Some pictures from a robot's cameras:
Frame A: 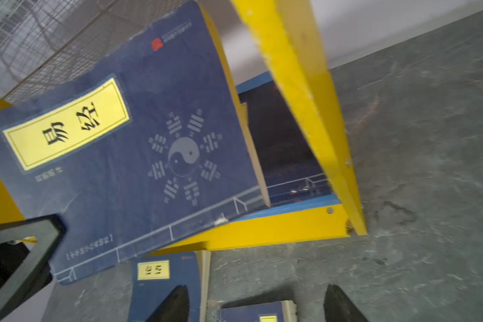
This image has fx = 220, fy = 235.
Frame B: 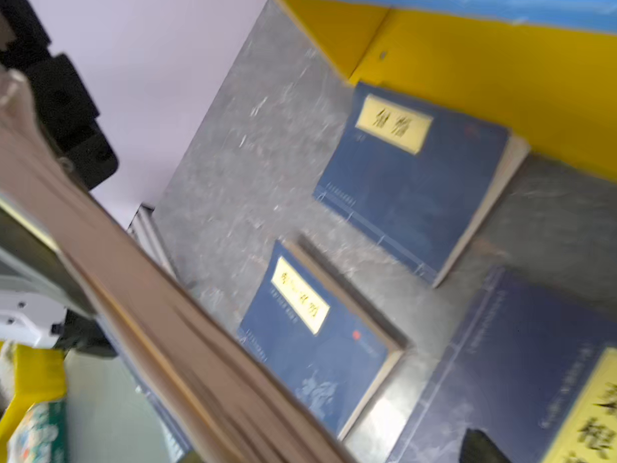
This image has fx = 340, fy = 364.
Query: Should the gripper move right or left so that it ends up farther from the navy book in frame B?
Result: left
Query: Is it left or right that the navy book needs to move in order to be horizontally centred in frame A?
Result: right
